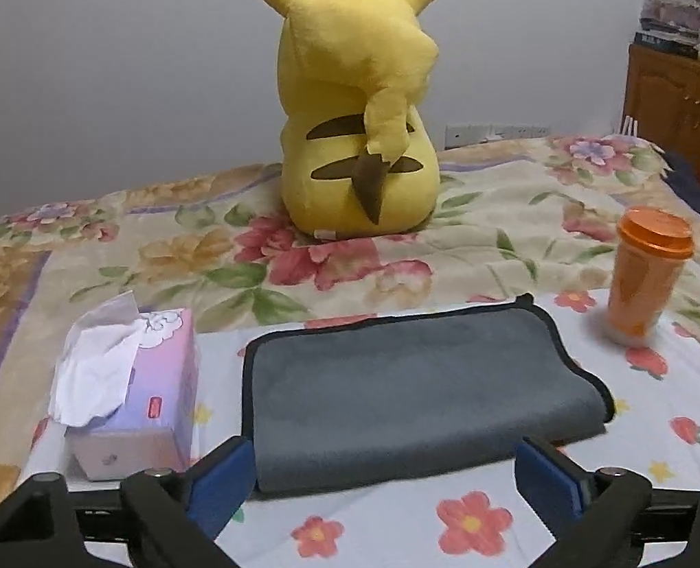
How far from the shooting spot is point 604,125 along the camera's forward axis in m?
1.78

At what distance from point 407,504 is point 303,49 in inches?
20.79

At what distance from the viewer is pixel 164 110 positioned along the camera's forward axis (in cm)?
150.1

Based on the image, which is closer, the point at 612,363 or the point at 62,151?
the point at 612,363

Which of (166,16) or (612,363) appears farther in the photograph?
(166,16)

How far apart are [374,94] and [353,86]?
3.5 cm

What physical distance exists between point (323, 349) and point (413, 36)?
414 millimetres

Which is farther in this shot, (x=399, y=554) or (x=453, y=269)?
(x=453, y=269)

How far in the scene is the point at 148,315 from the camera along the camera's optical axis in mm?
448

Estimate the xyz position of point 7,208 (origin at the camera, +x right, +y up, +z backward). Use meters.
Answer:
(-1.242, 0.299, -1.538)

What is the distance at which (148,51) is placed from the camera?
1388 millimetres

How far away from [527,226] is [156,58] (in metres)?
1.27

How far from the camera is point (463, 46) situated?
156.4 centimetres

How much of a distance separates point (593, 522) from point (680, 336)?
1.701ft

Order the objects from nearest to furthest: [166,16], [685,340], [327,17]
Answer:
[685,340], [327,17], [166,16]

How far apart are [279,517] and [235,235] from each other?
1.639 feet

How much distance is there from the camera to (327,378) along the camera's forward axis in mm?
435

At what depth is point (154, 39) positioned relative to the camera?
137.5 centimetres

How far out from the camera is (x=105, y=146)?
1.52 meters

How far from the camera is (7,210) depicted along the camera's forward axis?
1.54m

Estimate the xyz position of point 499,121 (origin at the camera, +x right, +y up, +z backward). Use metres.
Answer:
(0.529, 0.595, -1.728)

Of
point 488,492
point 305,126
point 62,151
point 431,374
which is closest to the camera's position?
point 488,492

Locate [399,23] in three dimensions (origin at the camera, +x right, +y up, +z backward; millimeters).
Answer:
(57, 337, -596)
